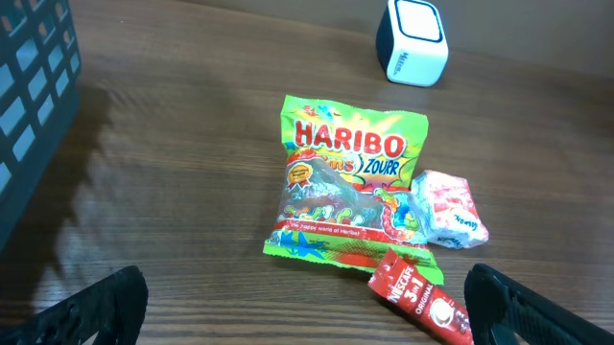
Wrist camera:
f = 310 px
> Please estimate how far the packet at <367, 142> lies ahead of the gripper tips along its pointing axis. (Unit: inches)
Approx. 8.0 inches.
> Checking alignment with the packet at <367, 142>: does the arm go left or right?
Should be right.
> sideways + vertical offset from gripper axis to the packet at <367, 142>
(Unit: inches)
Move 2.2 inches right and 1.2 inches down.
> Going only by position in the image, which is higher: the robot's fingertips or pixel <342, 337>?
The robot's fingertips are higher in the image.
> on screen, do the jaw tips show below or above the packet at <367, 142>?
In the image, the jaw tips are below the packet at <367, 142>.
